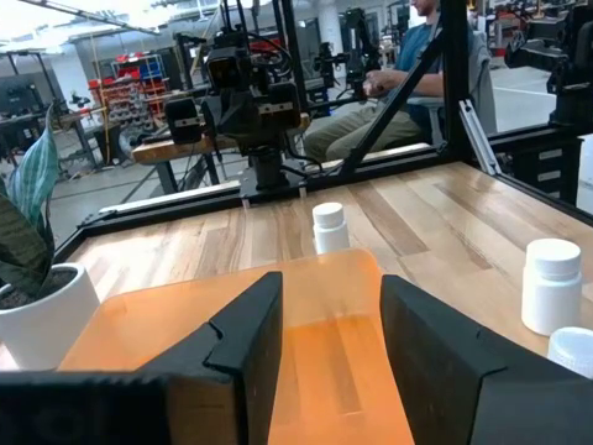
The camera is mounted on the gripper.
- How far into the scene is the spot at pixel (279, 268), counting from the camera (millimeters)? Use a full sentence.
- The spot at pixel (279, 268) appears at a camera distance of 386 millimeters.
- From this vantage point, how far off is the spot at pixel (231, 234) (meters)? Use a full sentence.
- The estimated depth of the spot at pixel (231, 234) from the camera is 0.657 meters.
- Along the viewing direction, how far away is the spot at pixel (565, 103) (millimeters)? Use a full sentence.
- The camera is separated from the spot at pixel (565, 103) by 738 millimeters.
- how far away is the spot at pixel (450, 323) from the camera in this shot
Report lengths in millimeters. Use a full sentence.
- The z-distance from the camera to the spot at pixel (450, 323) is 74 millimeters.
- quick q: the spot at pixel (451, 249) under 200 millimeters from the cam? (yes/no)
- No
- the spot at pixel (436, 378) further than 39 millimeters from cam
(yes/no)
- Yes
